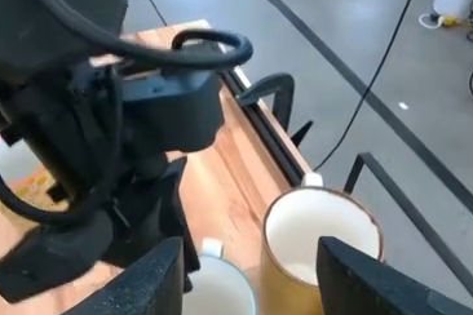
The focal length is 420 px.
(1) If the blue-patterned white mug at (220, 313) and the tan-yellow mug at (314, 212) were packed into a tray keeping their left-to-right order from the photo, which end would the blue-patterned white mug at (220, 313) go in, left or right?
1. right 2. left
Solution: 2. left
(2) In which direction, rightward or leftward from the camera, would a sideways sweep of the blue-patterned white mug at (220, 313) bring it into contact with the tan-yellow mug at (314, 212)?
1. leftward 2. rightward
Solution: 2. rightward
